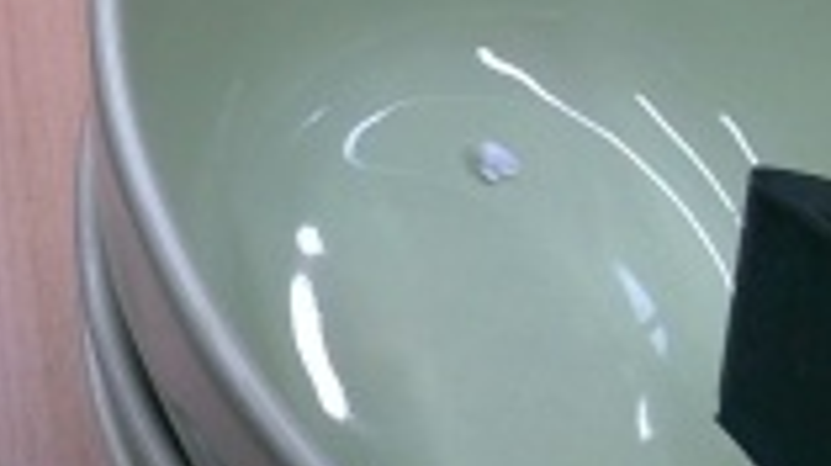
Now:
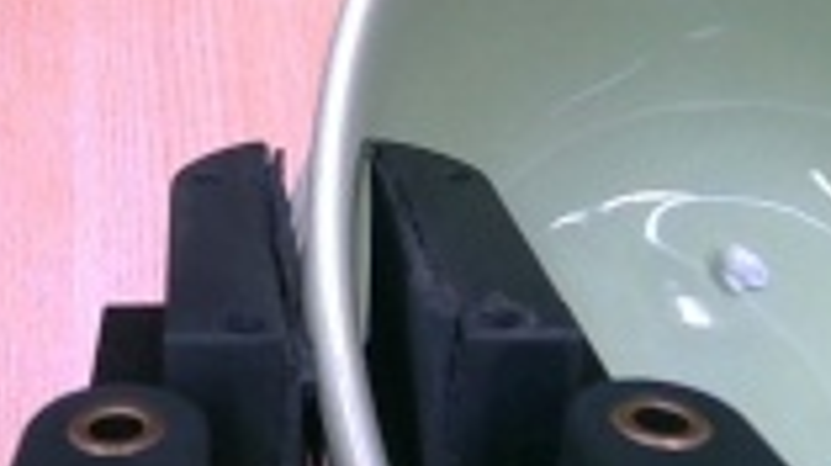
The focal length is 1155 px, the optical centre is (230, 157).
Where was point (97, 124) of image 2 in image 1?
out of view
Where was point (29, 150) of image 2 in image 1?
out of view
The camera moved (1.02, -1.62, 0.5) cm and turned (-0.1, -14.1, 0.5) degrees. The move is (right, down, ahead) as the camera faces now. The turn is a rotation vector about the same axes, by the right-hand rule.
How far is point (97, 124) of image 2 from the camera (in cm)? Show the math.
In image 1: out of view, so can't triangulate
Depth ~ 23.7 cm
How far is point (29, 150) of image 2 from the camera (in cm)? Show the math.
In image 1: out of view, so can't triangulate
Depth ~ 23.5 cm
